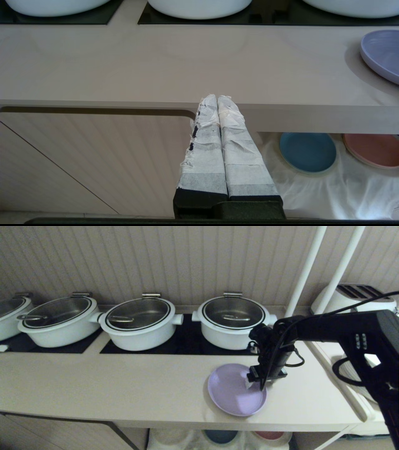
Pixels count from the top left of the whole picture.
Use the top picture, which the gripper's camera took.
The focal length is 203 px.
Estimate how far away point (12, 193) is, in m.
0.779
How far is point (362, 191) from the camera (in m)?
0.672
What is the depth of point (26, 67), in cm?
40.8
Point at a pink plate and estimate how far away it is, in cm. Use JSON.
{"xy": [370, 149], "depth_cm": 70.9}
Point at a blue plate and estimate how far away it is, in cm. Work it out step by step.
Location: (307, 152)
Edges: (280, 152), (336, 153)
Span in pixels = sqrt((336 - 280)**2 + (153 - 152)**2) = 56 px
Actual span ~ 18.3 cm
Depth = focal length * actual span / span in pixels = 203 * 18.3 / 56 = 66.3 cm
